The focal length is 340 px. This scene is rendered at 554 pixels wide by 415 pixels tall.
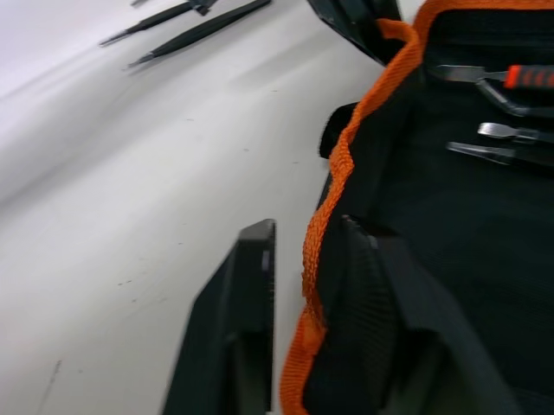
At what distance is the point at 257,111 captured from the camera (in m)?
0.20

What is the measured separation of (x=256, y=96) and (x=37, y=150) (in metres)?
0.15

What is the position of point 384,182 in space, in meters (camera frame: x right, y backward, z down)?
(0.048, -0.153, -0.010)

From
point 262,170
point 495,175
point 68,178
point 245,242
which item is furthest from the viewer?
point 68,178

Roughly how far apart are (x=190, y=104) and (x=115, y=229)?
0.303 ft

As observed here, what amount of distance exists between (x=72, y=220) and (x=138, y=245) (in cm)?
5.0

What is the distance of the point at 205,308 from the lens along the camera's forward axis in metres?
0.07

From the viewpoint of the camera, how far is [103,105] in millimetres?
238

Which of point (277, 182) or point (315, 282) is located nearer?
point (315, 282)

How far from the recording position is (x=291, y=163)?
6.81 inches

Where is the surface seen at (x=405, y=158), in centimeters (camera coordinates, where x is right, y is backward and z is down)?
(6.0, -15.9, -2.2)

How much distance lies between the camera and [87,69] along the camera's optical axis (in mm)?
268

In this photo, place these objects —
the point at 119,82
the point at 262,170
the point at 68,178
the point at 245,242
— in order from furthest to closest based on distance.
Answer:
the point at 119,82 → the point at 68,178 → the point at 262,170 → the point at 245,242

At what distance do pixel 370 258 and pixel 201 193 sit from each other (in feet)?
0.39

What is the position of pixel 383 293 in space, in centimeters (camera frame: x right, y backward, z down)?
(2.1, -6.6, 1.7)

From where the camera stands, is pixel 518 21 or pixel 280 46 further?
pixel 280 46

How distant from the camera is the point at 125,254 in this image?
167 mm

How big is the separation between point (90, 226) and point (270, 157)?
0.339 feet

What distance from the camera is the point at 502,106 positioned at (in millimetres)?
160

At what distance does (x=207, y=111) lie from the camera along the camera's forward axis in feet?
0.69

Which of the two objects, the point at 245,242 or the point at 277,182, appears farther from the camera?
the point at 277,182

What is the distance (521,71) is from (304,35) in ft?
0.43

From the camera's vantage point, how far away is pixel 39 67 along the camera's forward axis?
28.5cm
